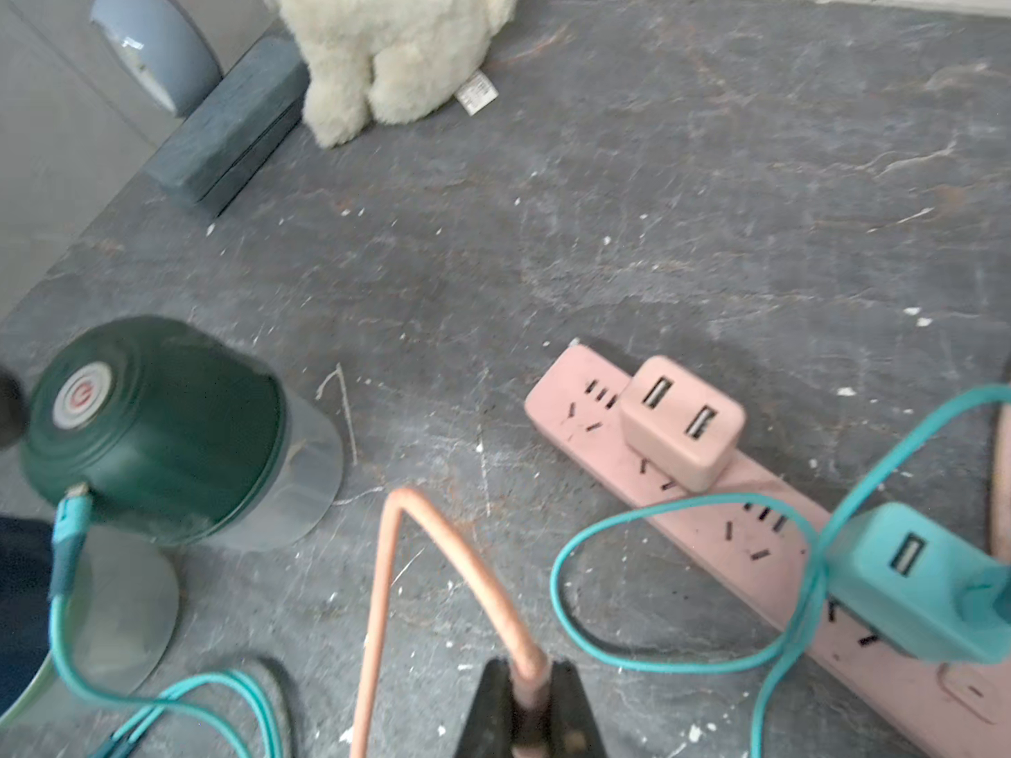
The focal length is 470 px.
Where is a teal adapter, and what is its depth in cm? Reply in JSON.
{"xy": [906, 569], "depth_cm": 13.4}
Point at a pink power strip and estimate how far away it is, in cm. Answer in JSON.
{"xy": [1008, 725], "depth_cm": 15.1}
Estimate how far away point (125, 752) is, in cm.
23.8
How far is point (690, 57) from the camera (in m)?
0.331
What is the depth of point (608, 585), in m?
0.219
